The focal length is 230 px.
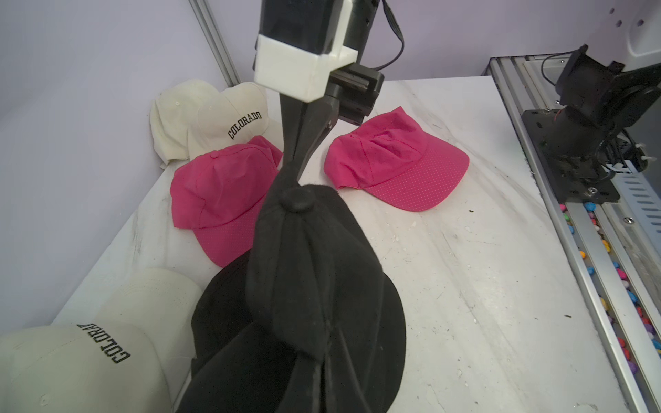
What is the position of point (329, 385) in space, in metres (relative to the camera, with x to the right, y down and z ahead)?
(0.001, 0.048, 0.065)

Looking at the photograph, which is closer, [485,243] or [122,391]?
[122,391]

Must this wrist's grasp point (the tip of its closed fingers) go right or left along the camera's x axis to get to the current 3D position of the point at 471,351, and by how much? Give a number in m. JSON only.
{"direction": "right", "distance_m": 0.162}

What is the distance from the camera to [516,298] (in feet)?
0.92

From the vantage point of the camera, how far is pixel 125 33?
0.45 meters

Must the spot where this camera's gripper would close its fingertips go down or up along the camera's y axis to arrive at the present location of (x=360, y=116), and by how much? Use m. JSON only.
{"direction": "up", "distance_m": 0.127}

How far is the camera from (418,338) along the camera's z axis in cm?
27.1

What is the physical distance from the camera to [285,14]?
3.93 inches

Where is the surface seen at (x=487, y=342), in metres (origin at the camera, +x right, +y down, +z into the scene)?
(0.182, 0.147, 0.259)

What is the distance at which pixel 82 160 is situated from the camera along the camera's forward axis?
39.6 cm

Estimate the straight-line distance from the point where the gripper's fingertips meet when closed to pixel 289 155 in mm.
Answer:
141

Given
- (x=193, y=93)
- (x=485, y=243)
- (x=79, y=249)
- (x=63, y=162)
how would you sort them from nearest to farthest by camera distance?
(x=485, y=243) → (x=63, y=162) → (x=79, y=249) → (x=193, y=93)

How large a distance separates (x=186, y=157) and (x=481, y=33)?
73.7cm

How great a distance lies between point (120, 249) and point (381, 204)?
1.516ft

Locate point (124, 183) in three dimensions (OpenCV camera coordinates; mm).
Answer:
(-402, -38, 462)

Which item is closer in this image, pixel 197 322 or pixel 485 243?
pixel 197 322

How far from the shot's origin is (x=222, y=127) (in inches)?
18.55

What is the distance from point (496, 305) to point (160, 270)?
465 mm

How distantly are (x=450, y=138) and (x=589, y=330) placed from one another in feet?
1.05

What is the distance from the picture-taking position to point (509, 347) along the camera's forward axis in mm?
254

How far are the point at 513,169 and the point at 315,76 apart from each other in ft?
1.38

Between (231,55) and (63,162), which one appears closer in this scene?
(63,162)

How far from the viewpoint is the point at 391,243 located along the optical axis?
0.34 meters

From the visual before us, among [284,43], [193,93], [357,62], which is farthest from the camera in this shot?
[193,93]

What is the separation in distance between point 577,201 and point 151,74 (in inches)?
31.70

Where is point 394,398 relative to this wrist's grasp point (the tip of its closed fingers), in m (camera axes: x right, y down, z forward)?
(0.069, 0.134, 0.139)

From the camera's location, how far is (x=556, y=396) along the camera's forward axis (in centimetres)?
22.7
